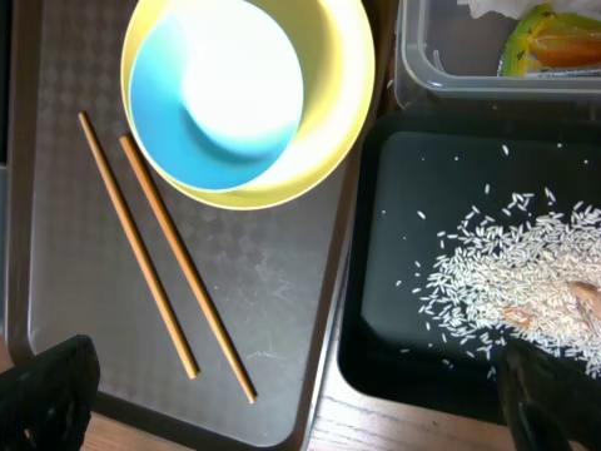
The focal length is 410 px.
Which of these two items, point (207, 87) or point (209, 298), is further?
point (209, 298)

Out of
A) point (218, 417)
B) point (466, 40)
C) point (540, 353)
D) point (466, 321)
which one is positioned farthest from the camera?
point (218, 417)

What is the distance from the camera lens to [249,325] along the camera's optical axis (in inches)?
12.86

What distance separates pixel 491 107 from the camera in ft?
0.857

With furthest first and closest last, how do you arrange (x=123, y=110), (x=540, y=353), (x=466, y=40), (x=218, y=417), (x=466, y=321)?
1. (x=218, y=417)
2. (x=123, y=110)
3. (x=466, y=321)
4. (x=466, y=40)
5. (x=540, y=353)

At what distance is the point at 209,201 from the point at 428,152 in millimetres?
158

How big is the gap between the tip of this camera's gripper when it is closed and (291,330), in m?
0.229

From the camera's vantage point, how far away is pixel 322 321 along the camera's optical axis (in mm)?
311

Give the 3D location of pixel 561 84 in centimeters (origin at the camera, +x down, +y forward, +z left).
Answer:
(-8.1, 23.4, -15.0)

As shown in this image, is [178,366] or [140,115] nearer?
[140,115]

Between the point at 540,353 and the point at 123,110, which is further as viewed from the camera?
the point at 123,110

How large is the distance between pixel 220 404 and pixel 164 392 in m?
0.054

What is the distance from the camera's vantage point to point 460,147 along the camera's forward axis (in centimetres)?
27.0

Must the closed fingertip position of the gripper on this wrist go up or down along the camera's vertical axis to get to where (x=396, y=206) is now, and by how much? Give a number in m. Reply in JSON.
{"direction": "up", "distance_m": 0.048}

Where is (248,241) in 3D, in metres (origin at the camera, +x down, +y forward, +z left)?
(0.012, 0.315, 0.040)

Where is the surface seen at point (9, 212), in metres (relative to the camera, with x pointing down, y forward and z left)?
(-0.012, 0.353, 0.259)

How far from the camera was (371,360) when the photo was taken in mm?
303

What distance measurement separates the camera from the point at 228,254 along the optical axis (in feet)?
1.054

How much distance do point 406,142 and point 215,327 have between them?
20.6 cm

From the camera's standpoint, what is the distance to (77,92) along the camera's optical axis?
330 mm

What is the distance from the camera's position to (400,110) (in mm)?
271

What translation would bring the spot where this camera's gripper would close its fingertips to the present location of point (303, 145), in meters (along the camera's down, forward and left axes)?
(-0.091, 0.196, -0.004)

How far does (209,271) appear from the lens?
328mm

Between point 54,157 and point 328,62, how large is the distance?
0.247 metres

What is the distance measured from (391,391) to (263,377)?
10.6cm

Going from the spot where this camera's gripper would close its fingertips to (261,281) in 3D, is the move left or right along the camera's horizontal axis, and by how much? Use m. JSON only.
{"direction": "left", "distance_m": 0.029}

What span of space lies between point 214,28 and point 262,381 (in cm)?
27.1
